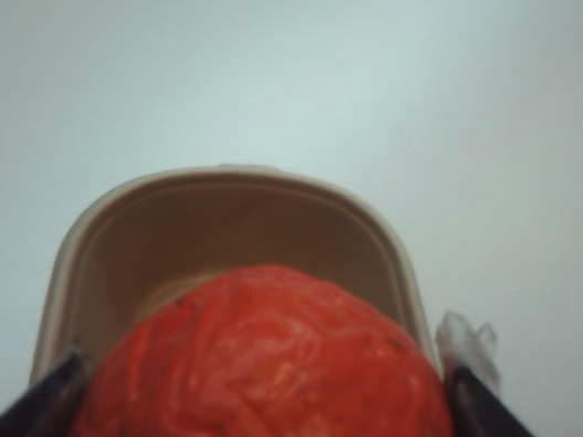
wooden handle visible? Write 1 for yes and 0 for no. 0
